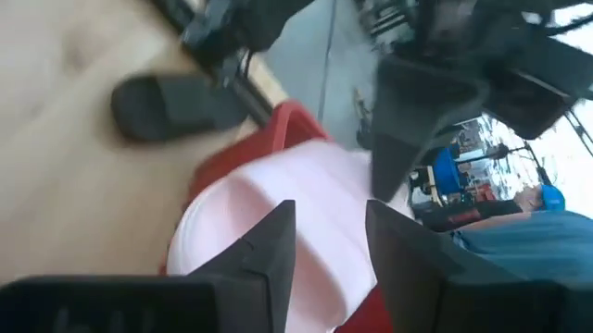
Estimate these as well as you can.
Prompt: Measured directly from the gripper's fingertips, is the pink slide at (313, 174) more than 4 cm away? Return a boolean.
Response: True

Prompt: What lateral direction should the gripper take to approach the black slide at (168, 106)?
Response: left

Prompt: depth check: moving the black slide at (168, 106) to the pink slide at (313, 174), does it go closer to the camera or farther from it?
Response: closer

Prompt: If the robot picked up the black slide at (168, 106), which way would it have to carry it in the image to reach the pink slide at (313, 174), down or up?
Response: down

